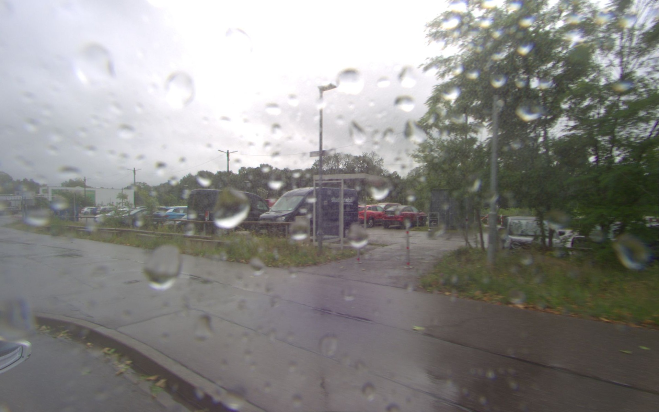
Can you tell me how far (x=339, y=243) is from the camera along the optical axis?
44.8 feet

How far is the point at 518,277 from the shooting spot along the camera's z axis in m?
5.81

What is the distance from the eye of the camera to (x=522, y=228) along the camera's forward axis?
12.0 metres

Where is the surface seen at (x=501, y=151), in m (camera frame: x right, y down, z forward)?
(4.05, -1.37, 7.94)

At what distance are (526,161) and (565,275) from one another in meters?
3.10

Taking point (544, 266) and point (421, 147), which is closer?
point (544, 266)

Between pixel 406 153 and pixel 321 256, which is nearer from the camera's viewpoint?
pixel 321 256

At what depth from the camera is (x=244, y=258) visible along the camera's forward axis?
28.1ft

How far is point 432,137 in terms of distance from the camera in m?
11.0

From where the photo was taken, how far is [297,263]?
7.93 m

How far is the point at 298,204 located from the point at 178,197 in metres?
42.7

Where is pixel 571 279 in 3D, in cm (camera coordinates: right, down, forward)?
(395, 105, 551)

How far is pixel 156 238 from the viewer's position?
11.1 m

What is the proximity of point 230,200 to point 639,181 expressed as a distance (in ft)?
52.4

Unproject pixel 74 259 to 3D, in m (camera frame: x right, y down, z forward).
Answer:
(-6.92, 1.22, 9.13)

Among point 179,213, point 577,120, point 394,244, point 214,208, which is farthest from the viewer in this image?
point 179,213

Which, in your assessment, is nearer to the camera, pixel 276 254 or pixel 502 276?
pixel 502 276

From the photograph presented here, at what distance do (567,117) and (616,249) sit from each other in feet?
9.48

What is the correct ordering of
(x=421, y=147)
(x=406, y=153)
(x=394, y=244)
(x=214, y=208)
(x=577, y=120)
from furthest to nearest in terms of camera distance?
(x=214, y=208) → (x=394, y=244) → (x=406, y=153) → (x=421, y=147) → (x=577, y=120)

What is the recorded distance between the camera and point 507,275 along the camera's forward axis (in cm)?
596

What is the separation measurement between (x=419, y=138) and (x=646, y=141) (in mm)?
6301

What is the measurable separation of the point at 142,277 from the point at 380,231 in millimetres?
16217

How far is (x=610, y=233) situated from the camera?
7232mm
